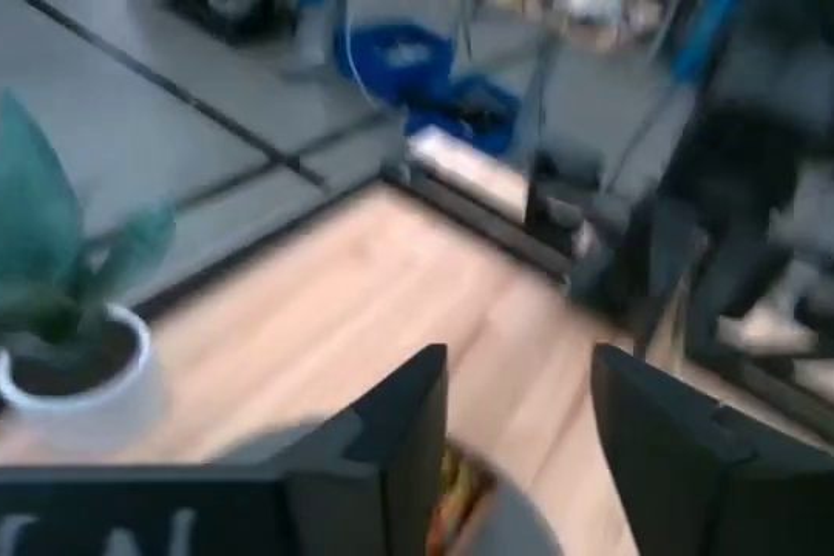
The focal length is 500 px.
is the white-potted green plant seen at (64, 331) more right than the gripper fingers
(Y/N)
N.
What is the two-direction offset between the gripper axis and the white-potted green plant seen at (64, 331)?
Left 27.3 cm, down 8.1 cm.
